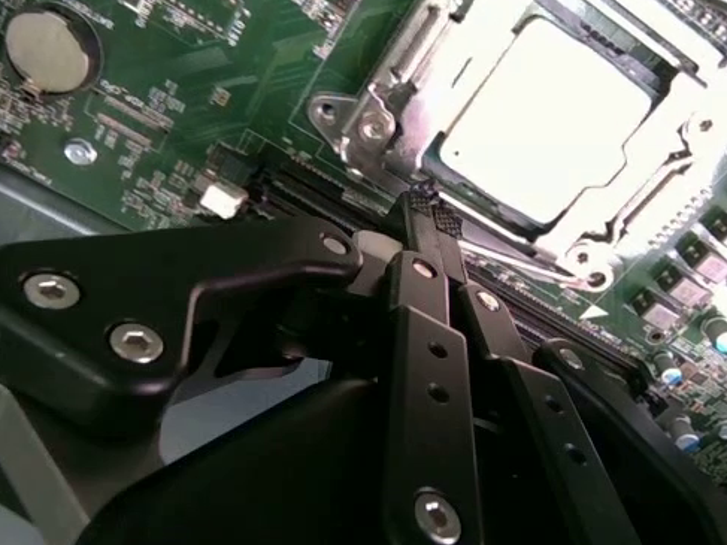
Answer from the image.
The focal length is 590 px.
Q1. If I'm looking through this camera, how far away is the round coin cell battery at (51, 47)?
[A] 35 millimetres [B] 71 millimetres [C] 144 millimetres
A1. C

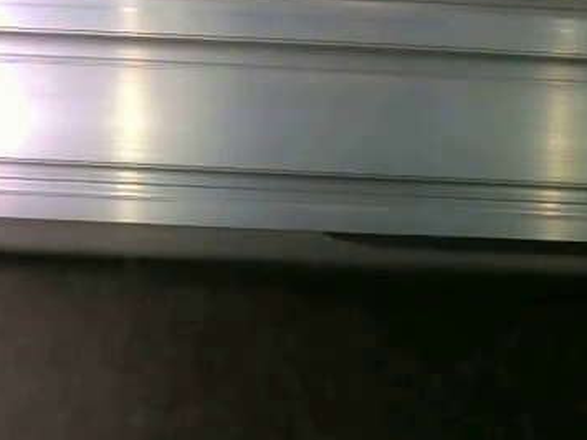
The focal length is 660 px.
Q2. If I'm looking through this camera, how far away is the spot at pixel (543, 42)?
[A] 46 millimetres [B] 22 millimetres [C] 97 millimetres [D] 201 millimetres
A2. D

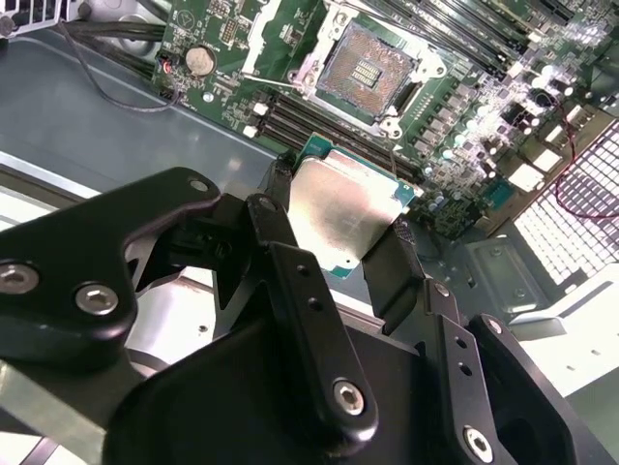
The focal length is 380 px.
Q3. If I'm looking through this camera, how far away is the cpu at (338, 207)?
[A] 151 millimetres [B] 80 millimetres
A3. A

